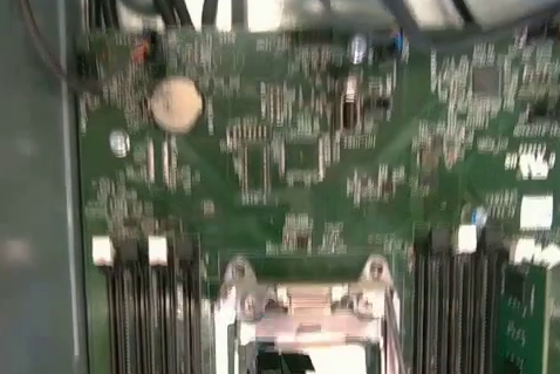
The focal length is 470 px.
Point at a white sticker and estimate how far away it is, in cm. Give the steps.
Pixel: (534, 206)
Endpoints: (537, 196), (537, 229)
Apparent size = 229 - 196 = 33 px
Physical size: about 1.4 cm
Depth = focal length * physical size / apparent size = 470 * 1.4 / 33 = 19.9 cm
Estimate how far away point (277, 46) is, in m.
0.18
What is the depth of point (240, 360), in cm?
18.9
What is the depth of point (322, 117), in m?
0.19
